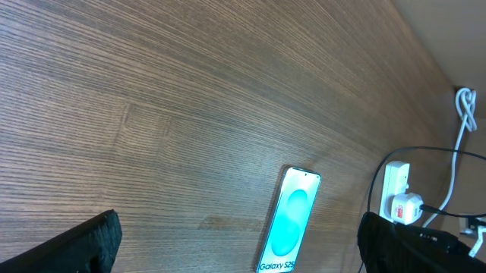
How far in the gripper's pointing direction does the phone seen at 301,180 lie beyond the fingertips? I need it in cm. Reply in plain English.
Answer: The gripper's remaining advance to be level with the phone seen at 301,180 is 19.5 cm.
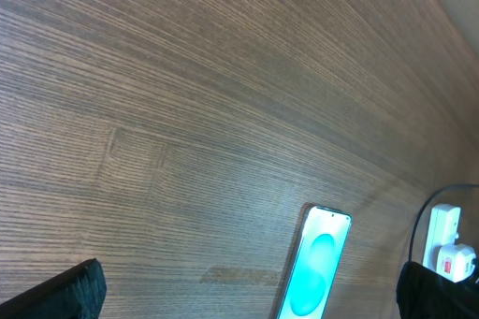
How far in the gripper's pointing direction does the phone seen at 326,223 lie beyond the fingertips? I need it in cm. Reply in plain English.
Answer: The gripper's remaining advance to be level with the phone seen at 326,223 is 19.5 cm.
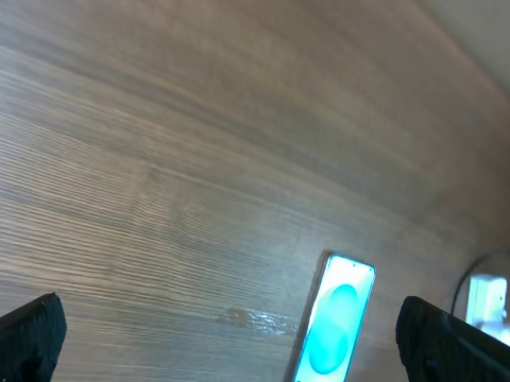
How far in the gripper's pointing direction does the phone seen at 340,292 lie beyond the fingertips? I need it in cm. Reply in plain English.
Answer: The gripper's remaining advance to be level with the phone seen at 340,292 is 19.7 cm.
